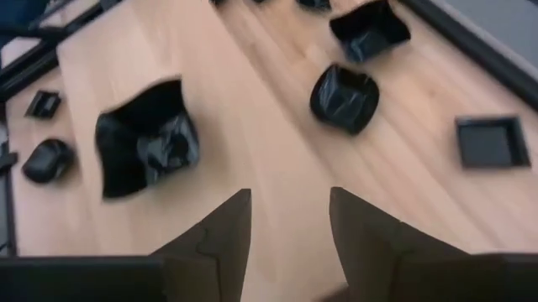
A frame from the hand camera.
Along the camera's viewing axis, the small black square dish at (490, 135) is 303 millimeters out.
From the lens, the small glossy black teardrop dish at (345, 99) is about 356 millimeters away.
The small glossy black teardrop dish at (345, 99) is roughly 83 millimeters across.
